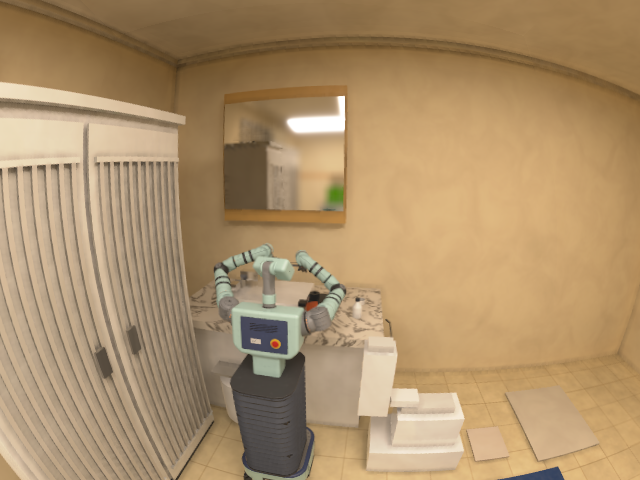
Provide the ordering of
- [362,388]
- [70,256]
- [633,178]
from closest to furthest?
[70,256] < [362,388] < [633,178]

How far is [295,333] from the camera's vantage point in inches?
50.72

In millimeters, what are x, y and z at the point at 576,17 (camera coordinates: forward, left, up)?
(1023, -1618, 1403)

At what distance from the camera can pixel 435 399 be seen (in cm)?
160.1

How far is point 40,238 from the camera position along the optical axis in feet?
2.312

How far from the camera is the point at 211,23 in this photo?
5.588 ft

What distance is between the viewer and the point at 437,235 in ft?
7.766

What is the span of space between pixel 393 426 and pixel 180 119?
2.262m

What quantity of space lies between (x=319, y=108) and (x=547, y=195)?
2.109 metres

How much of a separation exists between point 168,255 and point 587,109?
3.603m

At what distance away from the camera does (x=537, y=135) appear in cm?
202.7

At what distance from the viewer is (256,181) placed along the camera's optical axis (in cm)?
238.6

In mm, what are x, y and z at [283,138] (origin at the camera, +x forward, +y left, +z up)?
(2276, 288, 800)

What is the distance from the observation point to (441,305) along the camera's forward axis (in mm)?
2488

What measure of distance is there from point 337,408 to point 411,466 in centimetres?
69.9

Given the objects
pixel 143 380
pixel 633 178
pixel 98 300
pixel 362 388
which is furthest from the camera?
pixel 633 178

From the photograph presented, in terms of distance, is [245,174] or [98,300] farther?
[245,174]

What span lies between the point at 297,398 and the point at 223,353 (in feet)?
2.946

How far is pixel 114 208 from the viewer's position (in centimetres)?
107.6

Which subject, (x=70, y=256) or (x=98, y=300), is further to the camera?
(x=98, y=300)

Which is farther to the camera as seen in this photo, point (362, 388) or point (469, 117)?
point (469, 117)

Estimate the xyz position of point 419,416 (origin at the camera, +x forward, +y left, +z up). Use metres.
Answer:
(1.528, -0.596, -1.058)

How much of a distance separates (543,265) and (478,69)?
1835mm
